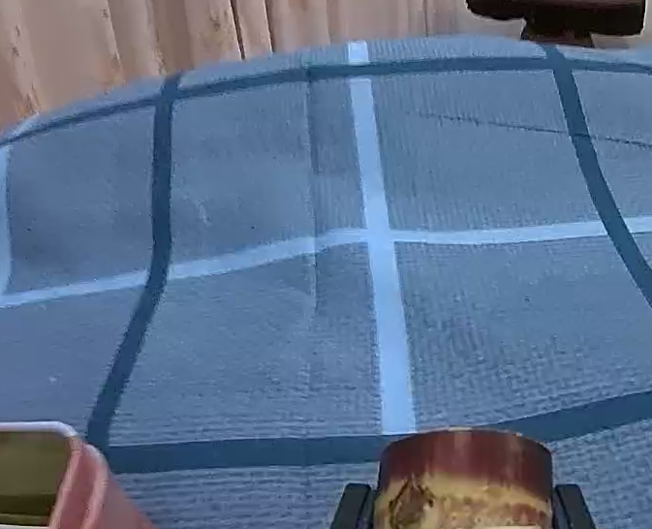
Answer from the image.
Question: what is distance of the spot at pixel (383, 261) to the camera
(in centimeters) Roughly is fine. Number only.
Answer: 24

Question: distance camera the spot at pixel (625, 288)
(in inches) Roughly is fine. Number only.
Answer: 8

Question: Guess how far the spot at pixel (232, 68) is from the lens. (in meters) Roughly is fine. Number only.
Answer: 0.32

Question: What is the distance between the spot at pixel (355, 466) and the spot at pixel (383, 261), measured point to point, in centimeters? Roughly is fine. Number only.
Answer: 10

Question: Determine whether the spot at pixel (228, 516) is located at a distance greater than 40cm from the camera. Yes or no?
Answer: no

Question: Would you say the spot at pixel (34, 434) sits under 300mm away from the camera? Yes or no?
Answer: yes

